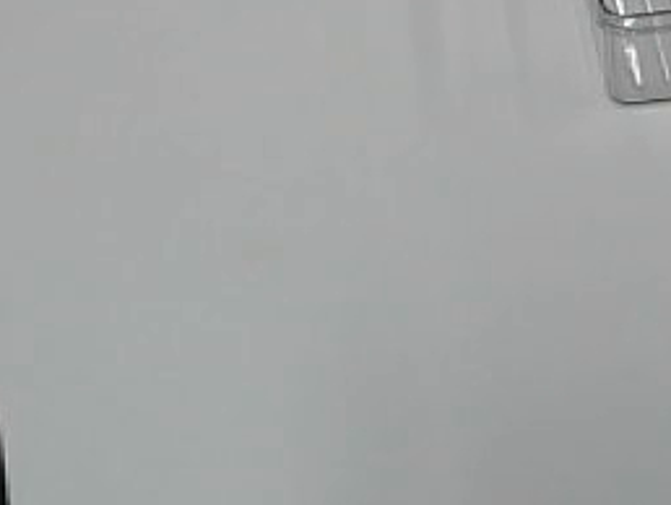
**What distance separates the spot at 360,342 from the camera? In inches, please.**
Approximately 16.3 in

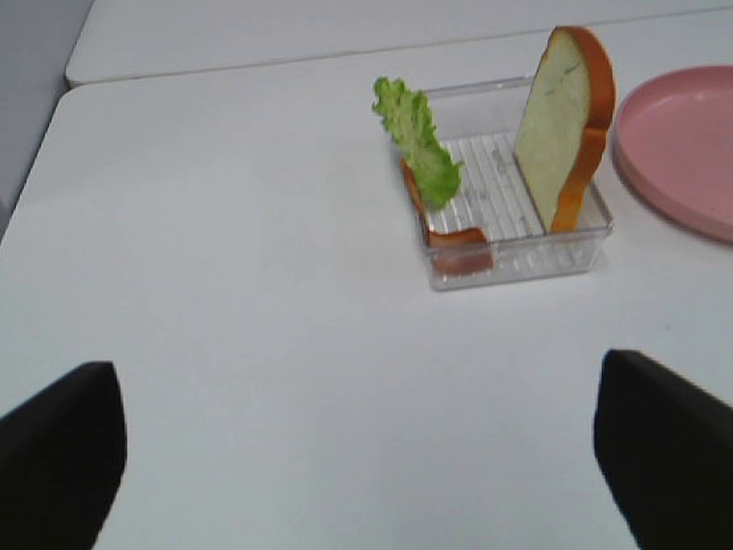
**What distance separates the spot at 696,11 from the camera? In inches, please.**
Approximately 28.2 in

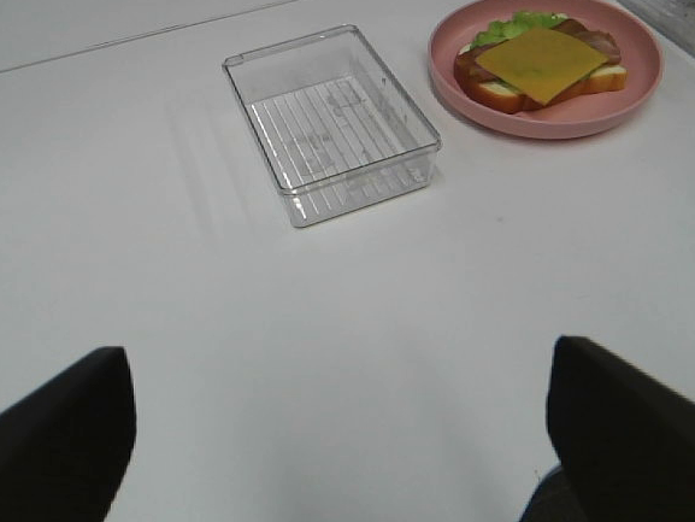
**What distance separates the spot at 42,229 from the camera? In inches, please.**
Approximately 19.0 in

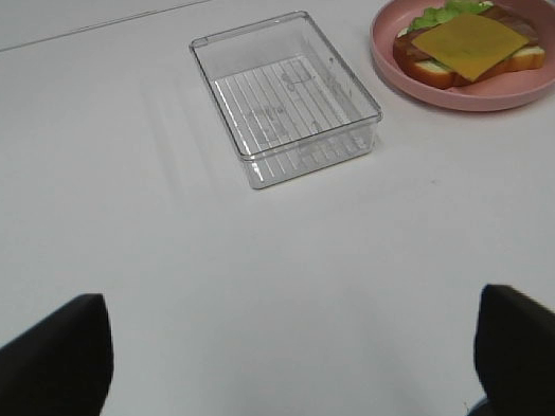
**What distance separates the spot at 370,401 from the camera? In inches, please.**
Approximately 13.7 in

